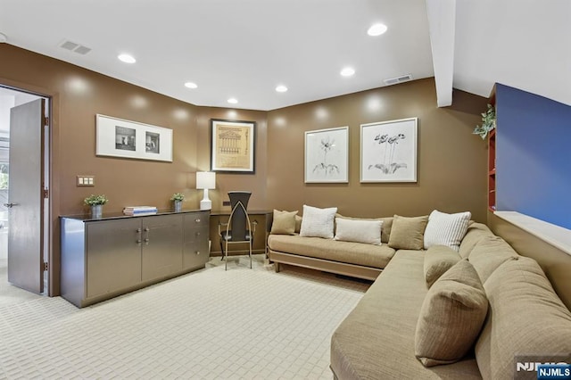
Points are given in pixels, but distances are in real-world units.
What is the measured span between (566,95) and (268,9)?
9.07 ft

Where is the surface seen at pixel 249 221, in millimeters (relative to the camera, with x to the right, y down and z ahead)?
(-611, 535, 4426)

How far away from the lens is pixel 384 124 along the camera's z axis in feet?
12.6

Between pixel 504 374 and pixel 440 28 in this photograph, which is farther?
pixel 440 28

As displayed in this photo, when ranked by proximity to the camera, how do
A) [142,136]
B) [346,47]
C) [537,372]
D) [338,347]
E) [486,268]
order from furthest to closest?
1. [142,136]
2. [346,47]
3. [486,268]
4. [338,347]
5. [537,372]

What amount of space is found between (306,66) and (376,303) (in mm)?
2730

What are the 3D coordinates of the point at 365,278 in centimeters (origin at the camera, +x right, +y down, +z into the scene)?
(99, 110, 325)

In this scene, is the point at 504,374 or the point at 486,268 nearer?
the point at 504,374

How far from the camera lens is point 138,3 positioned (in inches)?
83.9

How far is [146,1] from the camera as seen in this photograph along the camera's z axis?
83.0 inches

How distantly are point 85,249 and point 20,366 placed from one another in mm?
1119

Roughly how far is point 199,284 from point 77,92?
285 centimetres

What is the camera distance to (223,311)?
269 cm

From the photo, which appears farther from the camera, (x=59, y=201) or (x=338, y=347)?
(x=59, y=201)

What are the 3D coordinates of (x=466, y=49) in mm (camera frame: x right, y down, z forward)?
(1686, -1311, 2443)

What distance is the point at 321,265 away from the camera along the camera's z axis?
11.7 ft

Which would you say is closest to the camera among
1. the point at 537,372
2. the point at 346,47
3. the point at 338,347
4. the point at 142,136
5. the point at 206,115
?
the point at 537,372

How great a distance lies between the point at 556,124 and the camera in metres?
2.55

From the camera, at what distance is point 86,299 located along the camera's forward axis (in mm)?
2762

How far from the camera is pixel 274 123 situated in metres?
4.96

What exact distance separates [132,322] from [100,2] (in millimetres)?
2795

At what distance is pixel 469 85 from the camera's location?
3.13 metres

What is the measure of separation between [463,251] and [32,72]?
191 inches
